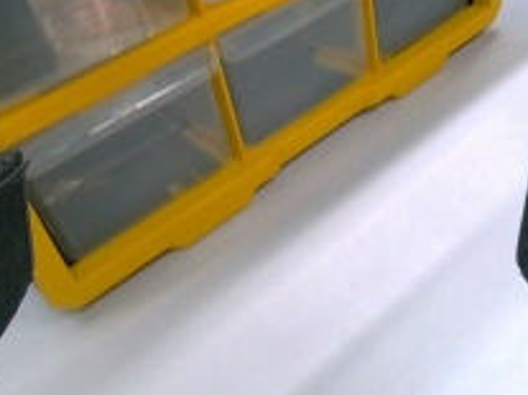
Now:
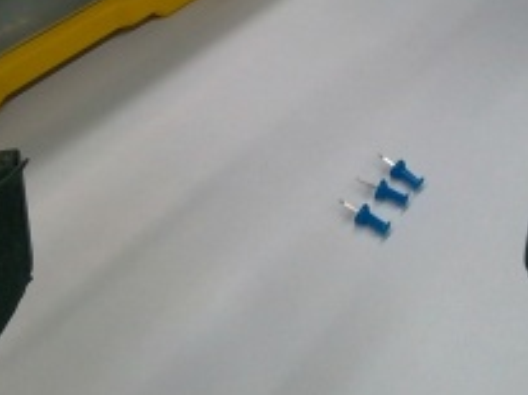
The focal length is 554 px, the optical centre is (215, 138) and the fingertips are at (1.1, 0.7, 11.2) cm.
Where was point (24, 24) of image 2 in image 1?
[288, 109]
